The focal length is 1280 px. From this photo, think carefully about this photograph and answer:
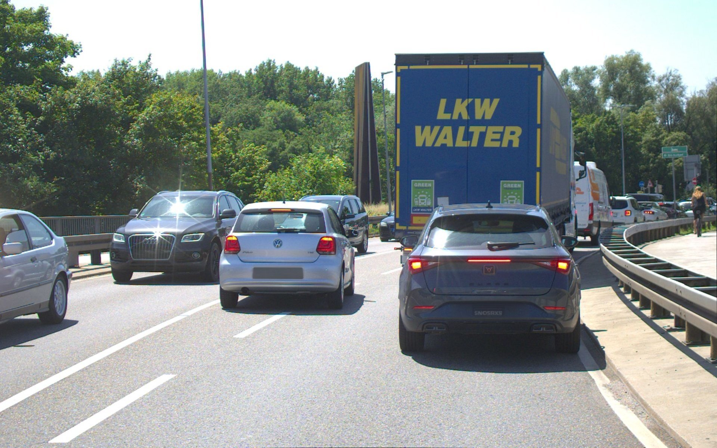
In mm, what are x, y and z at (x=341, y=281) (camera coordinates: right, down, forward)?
(-198, 805, 16750)

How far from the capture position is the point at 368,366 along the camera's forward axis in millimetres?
11372

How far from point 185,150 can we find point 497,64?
23894 millimetres

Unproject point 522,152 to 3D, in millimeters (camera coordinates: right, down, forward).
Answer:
(2852, -1143, 21923)

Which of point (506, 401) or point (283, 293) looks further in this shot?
point (283, 293)

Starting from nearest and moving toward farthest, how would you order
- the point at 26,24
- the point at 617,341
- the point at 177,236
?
the point at 617,341, the point at 177,236, the point at 26,24

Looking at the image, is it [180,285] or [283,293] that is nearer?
[283,293]

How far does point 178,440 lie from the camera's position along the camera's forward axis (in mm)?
8063

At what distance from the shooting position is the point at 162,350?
12449 millimetres

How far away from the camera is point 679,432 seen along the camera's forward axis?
8096mm

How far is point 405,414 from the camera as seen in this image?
902 centimetres

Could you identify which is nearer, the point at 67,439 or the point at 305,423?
the point at 67,439

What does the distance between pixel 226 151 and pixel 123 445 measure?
40484 mm

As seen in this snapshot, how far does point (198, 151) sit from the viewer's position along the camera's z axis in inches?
1766

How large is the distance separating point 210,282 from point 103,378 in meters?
11.8

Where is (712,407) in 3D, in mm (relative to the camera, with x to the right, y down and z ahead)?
(2422, 1267, 8701)

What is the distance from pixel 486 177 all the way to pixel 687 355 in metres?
10.9

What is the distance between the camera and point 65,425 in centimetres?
848

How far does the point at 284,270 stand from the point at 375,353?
450 cm

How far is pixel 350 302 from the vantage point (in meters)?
17.1

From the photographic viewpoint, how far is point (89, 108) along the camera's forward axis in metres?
42.5

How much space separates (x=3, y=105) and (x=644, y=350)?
1282 inches

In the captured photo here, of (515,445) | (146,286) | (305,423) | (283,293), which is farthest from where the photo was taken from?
(146,286)
